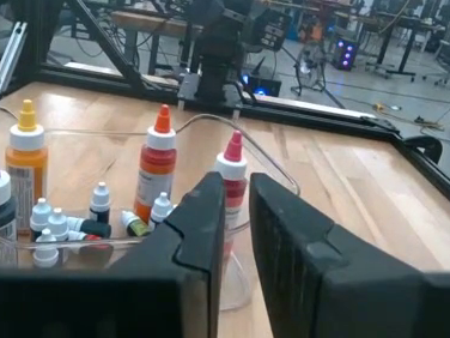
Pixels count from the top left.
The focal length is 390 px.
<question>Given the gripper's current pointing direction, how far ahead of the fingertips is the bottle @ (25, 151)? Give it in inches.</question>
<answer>Approximately 7.7 inches</answer>
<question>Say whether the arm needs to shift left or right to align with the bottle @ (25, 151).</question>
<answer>Left</answer>
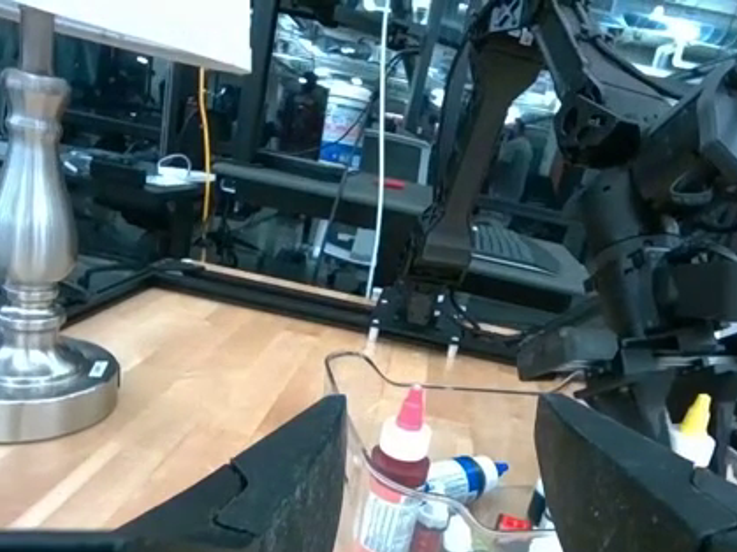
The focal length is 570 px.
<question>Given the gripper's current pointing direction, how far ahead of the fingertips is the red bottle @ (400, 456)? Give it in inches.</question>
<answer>Approximately 6.6 inches</answer>
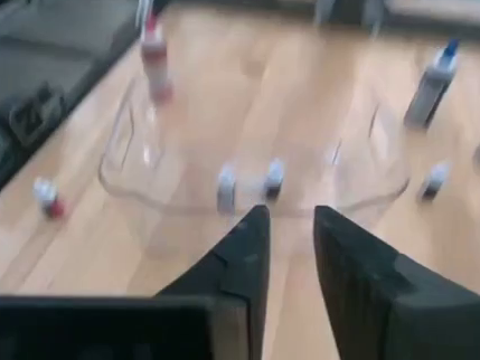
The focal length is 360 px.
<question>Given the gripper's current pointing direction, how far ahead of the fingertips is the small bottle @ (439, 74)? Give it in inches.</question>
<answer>Approximately 13.9 inches</answer>
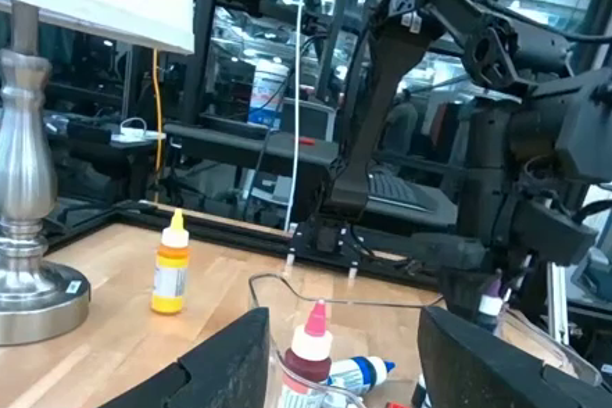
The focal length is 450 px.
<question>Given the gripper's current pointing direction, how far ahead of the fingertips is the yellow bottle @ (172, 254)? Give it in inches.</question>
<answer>Approximately 14.0 inches</answer>
